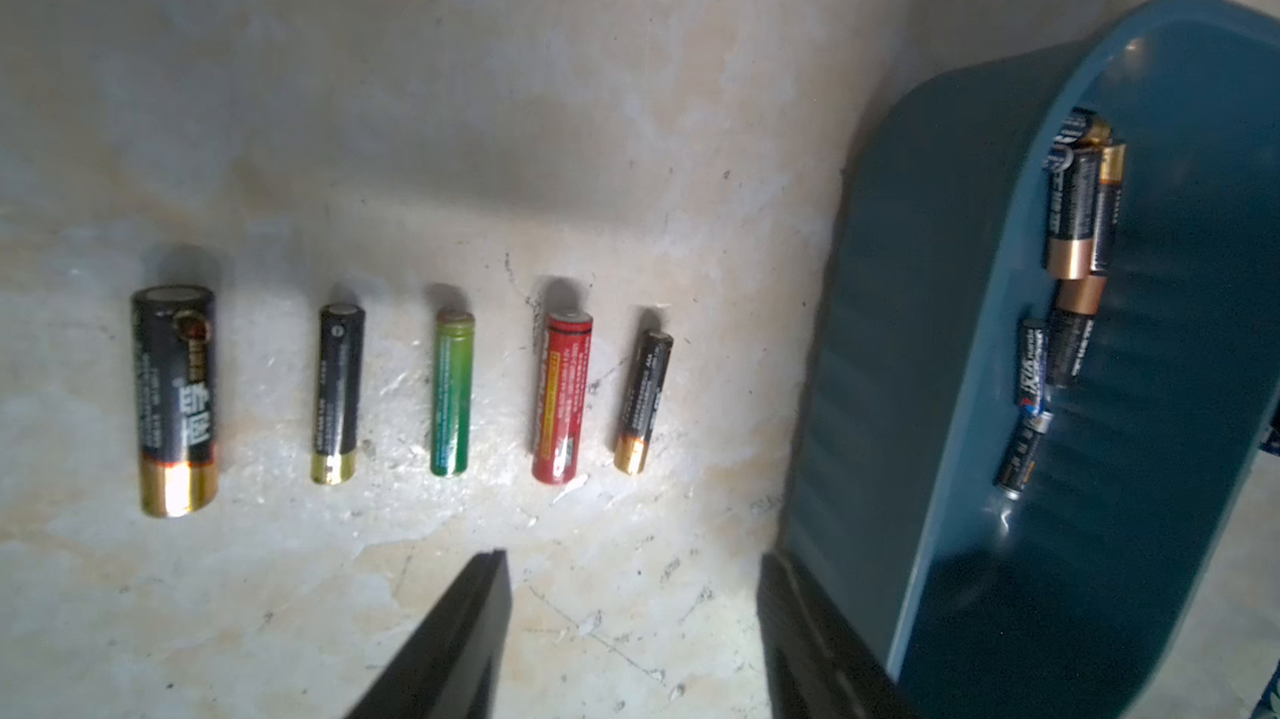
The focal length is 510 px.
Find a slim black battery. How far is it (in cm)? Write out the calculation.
Location: (340, 317)
Endpoints: (333, 484), (343, 303)
Span in the image = √((343 − 333)² + (484 − 303)²) = 181 px
Physical span ≈ 4.5 cm
Distance from the camera = focal length × physical span / span in the image = 510 × 4.5 / 181 = 12.7 cm
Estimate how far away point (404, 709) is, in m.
0.062
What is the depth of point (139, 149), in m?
0.108
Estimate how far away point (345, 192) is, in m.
0.123
